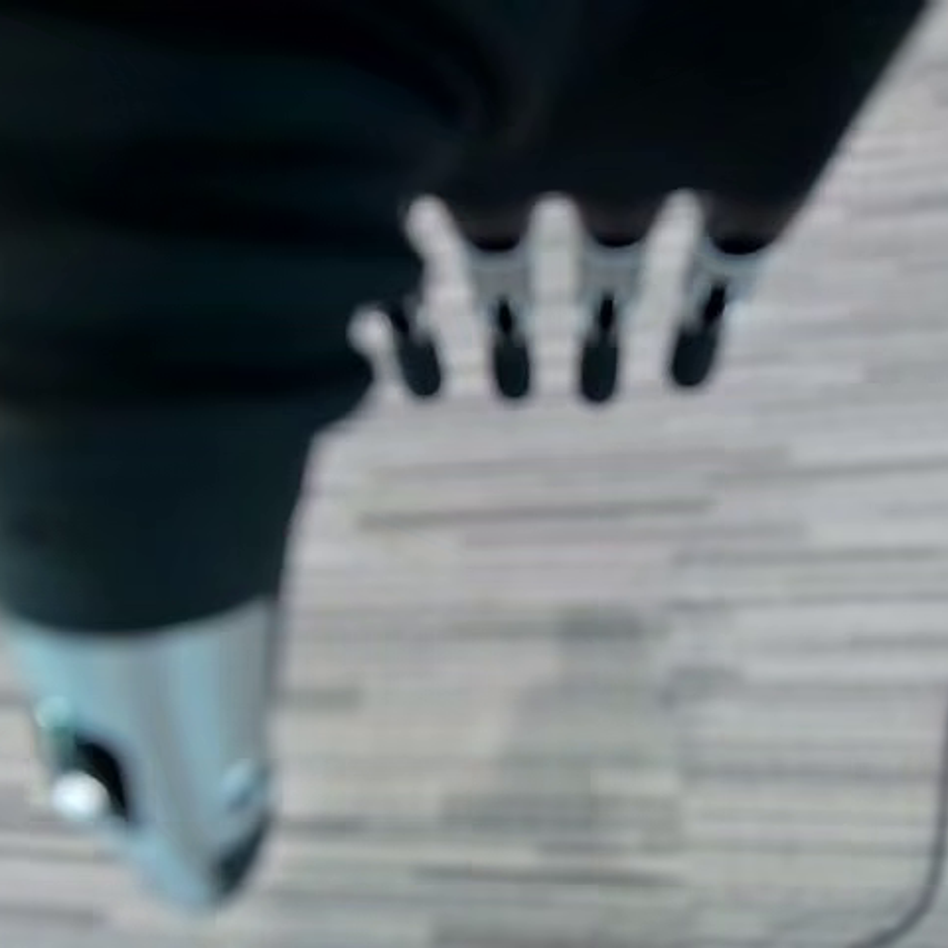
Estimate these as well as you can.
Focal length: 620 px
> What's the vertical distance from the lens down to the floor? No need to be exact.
approximately 572 mm
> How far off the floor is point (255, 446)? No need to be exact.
approximately 477 mm
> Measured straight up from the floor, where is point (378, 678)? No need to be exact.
approximately 0 mm
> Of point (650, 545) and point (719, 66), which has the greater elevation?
point (719, 66)
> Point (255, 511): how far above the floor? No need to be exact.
approximately 463 mm
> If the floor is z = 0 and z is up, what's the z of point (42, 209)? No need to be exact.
approximately 522 mm
